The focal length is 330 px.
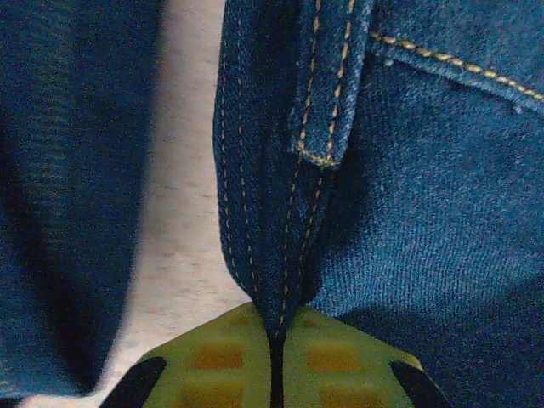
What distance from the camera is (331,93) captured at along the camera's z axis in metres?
0.10

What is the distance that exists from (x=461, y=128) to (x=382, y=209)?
4.0 cm

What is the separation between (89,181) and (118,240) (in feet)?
0.07

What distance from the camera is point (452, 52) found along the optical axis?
4.41 inches

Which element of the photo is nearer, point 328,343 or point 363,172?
point 328,343

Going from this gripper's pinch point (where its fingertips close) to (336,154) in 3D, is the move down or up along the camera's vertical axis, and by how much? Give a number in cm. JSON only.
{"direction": "up", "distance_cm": 4.9}

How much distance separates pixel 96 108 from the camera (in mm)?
107

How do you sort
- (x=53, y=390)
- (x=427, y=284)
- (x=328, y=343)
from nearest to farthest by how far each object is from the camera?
(x=328, y=343) < (x=53, y=390) < (x=427, y=284)

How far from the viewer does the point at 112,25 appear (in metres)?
0.11

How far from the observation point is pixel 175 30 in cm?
13.9

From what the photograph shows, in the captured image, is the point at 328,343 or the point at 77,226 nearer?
the point at 328,343

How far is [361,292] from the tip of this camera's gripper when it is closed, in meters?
0.04

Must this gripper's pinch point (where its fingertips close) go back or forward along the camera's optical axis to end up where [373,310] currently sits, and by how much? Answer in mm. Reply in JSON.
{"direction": "forward", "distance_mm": 30}

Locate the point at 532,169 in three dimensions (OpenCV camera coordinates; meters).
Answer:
(0.097, -0.013, 0.122)

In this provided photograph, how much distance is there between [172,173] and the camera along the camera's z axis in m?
0.14

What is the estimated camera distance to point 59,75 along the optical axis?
0.10 metres

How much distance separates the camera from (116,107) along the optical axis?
110mm

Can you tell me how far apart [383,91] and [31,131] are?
114 millimetres

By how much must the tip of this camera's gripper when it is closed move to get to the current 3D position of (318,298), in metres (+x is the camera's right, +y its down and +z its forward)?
(0.015, -0.001, 0.023)

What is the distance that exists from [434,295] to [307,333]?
7.4cm

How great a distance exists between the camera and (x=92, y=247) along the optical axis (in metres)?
0.11

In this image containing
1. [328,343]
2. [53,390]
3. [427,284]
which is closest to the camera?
[328,343]

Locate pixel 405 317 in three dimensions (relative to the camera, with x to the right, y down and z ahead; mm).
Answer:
(51, 43, 125)

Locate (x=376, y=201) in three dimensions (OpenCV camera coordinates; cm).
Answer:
(3.6, -0.1, 11.4)

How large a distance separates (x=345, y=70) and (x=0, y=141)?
0.347ft

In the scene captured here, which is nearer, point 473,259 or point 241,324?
point 241,324
